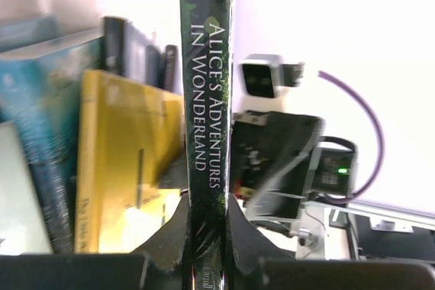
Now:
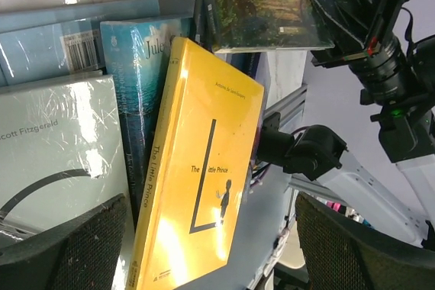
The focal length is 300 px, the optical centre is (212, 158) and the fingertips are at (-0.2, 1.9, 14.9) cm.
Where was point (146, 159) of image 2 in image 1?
[70, 210]
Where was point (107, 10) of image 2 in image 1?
out of view
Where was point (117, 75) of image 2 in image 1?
[19, 119]
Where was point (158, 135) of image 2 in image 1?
[83, 185]
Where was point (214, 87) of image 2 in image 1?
[136, 115]
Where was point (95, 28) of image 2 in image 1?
out of view
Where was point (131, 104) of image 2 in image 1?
[42, 151]
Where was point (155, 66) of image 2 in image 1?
[66, 103]
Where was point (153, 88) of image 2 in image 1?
[66, 128]
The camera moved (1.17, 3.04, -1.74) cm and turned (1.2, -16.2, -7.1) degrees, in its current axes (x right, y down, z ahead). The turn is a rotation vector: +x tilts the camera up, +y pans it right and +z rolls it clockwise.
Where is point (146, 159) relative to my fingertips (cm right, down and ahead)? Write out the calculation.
In image 1: (70, 210)
Lens distortion: small
Corrected for the turn = (70, 210) rotated by (-1.2, 16.2, 7.1) degrees = (158, 200)
Disparity in y = 200 - 159 = 41 px
Pixels from centre = 200 - 158 = 42 px
Depth = (focal length * move down - pixels from centre * move ahead) / disparity = (300 * 3.04 - 42 * (-1.74)) / 41 = (912 - (-73.08)) / 41 = 985.08 / 41 = 24.0 cm
Right of the camera = (x - centre x) * depth / focal length = (146 - 212) * 24.0 / 300 = -5.3 cm
Down from the camera = (y - centre y) * depth / focal length = (159 - 158) * 24.0 / 300 = 0.1 cm
Offset = (right, down, depth) - fingertips = (-5.3, 0.1, 24.0) - (-0.2, 1.9, 14.9) = (-5.1, -1.8, 9.1) cm
Is that point where the fingertips would close? no
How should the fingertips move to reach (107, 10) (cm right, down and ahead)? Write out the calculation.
In image 1: out of view, so can't triangulate
Depth ≈ 22.2 cm
Right of the camera ≈ -7.9 cm
Down from the camera ≈ -11.1 cm
Offset = (right, down, depth) - fingertips = (-7.9, -11.1, 22.2) - (-0.2, 1.9, 14.9) = (-7.7, -13.0, 7.3) cm
Is that point where the fingertips would close? no
